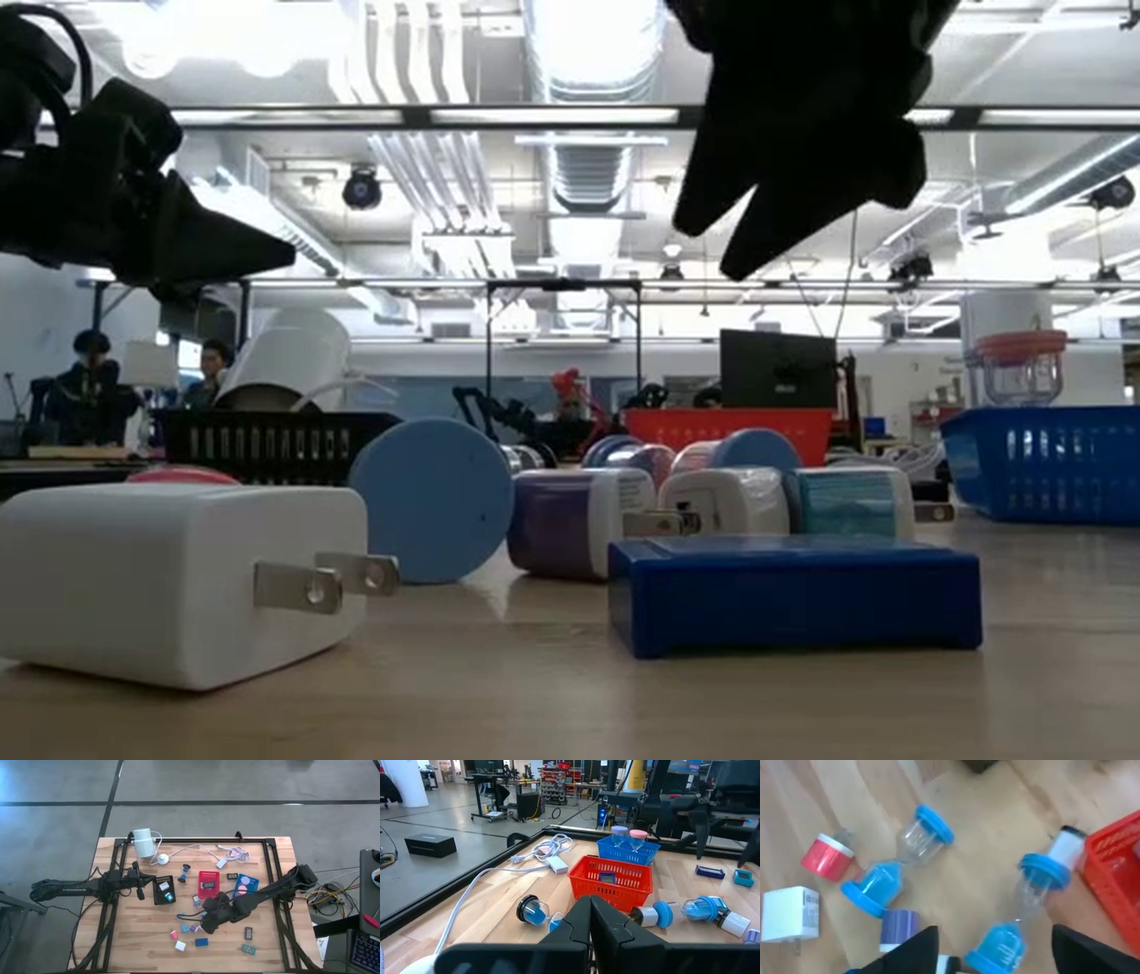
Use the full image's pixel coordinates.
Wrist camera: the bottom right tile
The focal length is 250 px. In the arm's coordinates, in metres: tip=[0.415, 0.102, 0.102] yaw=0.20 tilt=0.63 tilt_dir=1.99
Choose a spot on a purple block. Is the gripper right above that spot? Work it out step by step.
Purple block: pixel (898, 925)
Going straight down, the gripper lands at: (1007, 947)
Gap right in the image ≈ -0.086 m
Gap up in the image ≈ 0.017 m
Image right, in the arm's axes = (cos(yaw), sin(yaw)) = (cos(0.20), sin(0.20)) = (0.980, 0.199)
Image up, in the arm's axes = (-sin(yaw), cos(yaw)) = (-0.199, 0.980)
Move = gap right · image right + gap up · image up = -0.086 · (0.980, 0.199) + 0.017 · (-0.199, 0.980) = (-0.088, 0.000) m
Goal = tip + move = (0.415, 0.102) + (-0.088, 0.000) = (0.327, 0.102) m
Length of the move = √((-0.088)² + 0.000²) = 0.088 m
Lined up (within 0.02 m)? 0.088 ≥ 0.02, so no
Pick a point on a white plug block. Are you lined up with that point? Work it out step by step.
White plug block: pixel (786, 913)
Going straight down, the gripper lands at: (1007, 947)
Gap right in the image ≈ -0.190 m
Gap up in the image ≈ 0.028 m
Image right, in the arm's axes = (cos(yaw), sin(yaw)) = (cos(0.20), sin(0.20)) = (0.980, 0.199)
Image up, in the arm's axes = (-sin(yaw), cos(yaw)) = (-0.199, 0.980)
Move = gap right · image right + gap up · image up = -0.190 · (0.980, 0.199) + 0.028 · (-0.199, 0.980) = (-0.192, -0.010) m
Goal = tip + move = (0.415, 0.102) + (-0.192, -0.010) = (0.223, 0.092) m
Length of the move = √((-0.192)² + (-0.010)²) = 0.192 m
Lined up (within 0.02 m)? 0.192 ≥ 0.02, so no
